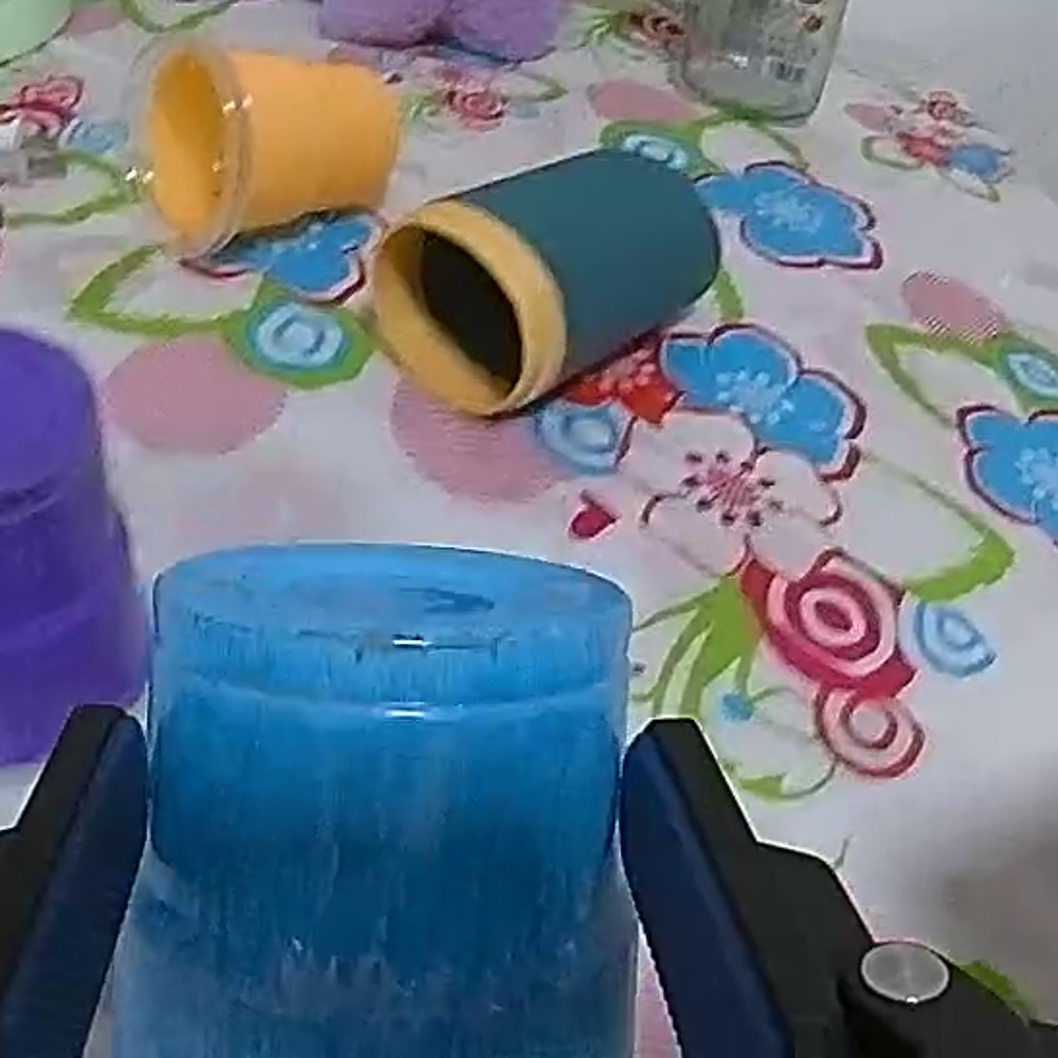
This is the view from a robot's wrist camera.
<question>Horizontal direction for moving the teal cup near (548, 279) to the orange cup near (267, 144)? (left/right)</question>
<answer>Left</answer>
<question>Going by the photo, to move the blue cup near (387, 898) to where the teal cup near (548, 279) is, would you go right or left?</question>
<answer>Right</answer>
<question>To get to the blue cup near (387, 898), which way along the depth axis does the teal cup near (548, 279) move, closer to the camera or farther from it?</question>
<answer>Closer</answer>
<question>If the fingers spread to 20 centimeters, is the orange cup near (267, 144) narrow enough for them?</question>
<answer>Yep</answer>
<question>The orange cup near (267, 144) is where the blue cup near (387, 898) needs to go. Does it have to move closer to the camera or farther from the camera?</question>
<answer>Farther</answer>
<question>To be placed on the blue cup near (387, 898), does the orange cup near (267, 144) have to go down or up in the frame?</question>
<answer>Down</answer>
